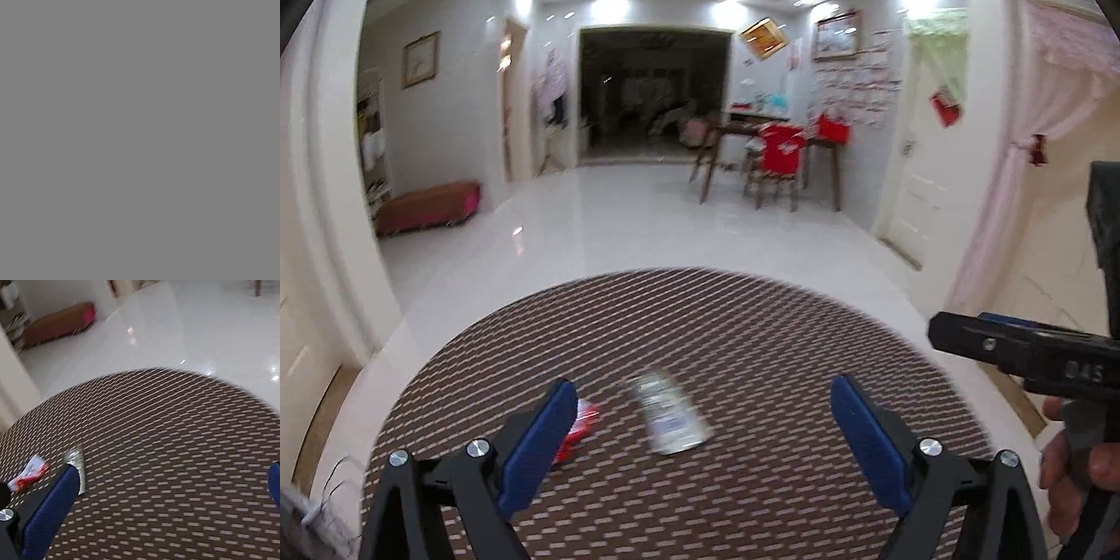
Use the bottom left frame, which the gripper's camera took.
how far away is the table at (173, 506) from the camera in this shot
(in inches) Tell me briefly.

It's about 9.0 inches away.

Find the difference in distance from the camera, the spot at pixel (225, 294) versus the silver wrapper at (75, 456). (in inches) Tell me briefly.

About 85.6 inches.

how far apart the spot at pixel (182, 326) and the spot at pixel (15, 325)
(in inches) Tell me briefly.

It comes to 107.8 inches.

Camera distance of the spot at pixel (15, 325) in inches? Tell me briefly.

126.5 inches, roughly.

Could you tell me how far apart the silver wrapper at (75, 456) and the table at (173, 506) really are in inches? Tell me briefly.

It comes to 6.6 inches.

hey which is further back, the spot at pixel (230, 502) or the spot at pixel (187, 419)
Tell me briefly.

The spot at pixel (187, 419) sits farther back.

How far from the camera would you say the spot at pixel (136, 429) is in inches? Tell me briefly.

I'd say 12.9 inches.

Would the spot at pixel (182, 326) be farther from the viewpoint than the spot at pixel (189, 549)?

Yep

